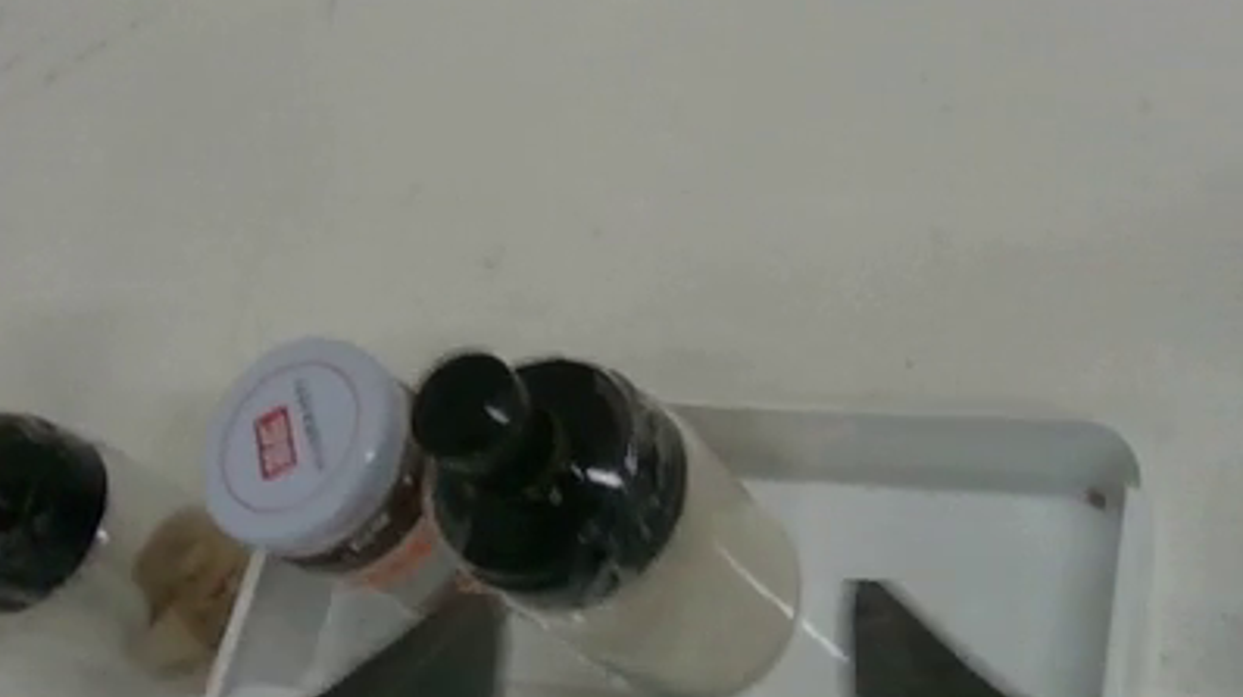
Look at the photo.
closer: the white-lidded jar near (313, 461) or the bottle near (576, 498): The bottle
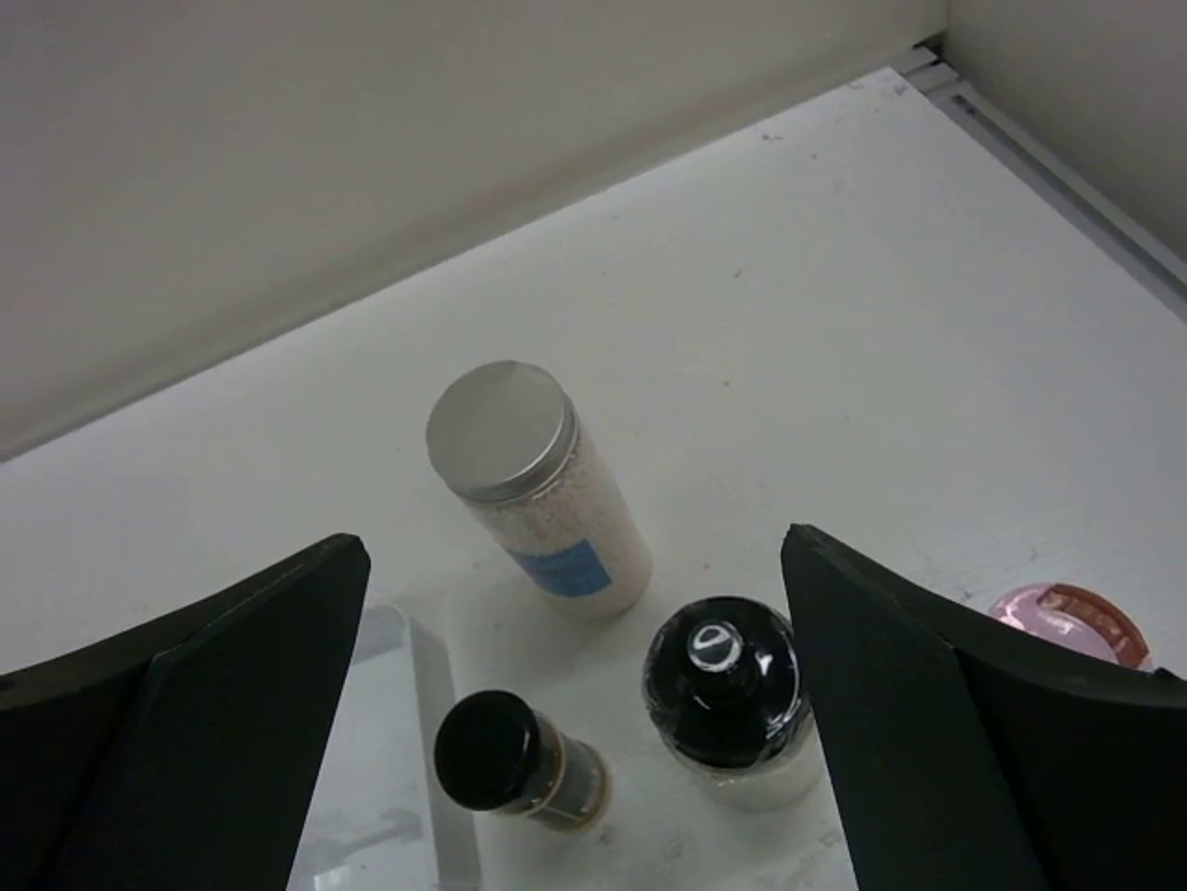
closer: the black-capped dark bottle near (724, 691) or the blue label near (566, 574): The black-capped dark bottle
